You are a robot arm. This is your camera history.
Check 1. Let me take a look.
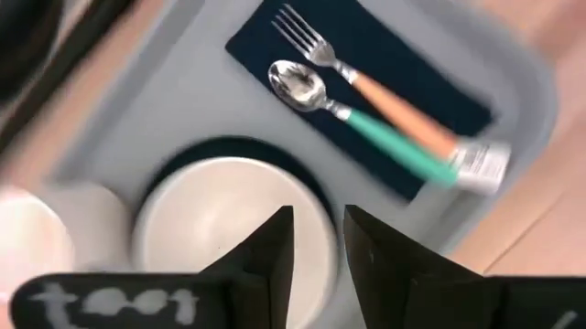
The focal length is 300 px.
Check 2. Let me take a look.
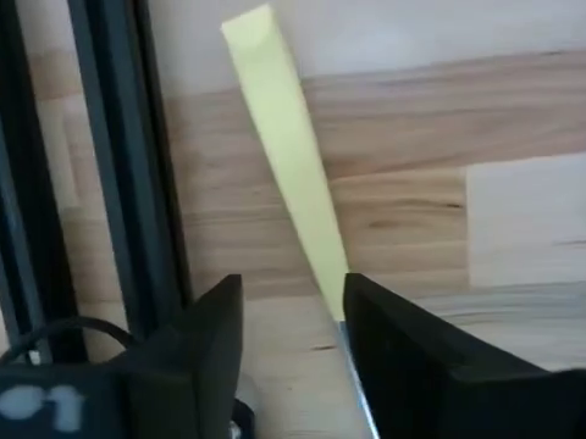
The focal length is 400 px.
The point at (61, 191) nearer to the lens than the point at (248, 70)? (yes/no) no
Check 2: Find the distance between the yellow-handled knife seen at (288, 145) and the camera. roughly 5.5 in
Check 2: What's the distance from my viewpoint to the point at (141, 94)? roughly 5.5 in
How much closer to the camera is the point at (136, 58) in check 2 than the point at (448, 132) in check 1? 5.4 in
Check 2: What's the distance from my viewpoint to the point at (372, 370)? roughly 3.5 in
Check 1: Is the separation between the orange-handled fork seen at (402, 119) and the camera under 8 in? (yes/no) no
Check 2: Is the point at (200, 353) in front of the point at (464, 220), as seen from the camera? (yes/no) yes
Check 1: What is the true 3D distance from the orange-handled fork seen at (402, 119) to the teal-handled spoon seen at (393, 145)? roughly 1.0 in
